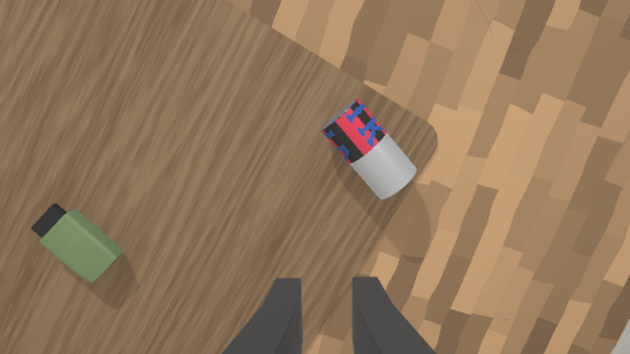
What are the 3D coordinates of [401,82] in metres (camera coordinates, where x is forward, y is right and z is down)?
(0.262, 0.048, -0.052)

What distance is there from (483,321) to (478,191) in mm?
84

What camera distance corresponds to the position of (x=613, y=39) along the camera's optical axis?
0.256 m

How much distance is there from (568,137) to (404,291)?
13.0cm

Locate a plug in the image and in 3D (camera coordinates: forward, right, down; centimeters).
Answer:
[76,242], at (26.7, -13.4, 3.7)

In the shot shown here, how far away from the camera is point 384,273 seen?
0.936 ft

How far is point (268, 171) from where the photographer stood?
0.271 metres

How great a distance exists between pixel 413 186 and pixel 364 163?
1.76 inches

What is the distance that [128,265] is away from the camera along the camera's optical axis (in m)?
0.284

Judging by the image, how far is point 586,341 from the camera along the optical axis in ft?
0.964

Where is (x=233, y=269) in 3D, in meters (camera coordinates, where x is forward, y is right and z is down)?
(0.284, -0.049, 0.056)

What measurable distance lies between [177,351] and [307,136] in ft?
0.522

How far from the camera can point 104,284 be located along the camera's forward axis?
286 mm

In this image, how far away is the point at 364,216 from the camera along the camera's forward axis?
10.88 inches

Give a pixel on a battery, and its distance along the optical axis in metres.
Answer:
[369,150], 0.242 metres

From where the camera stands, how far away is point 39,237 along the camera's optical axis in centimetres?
28.0
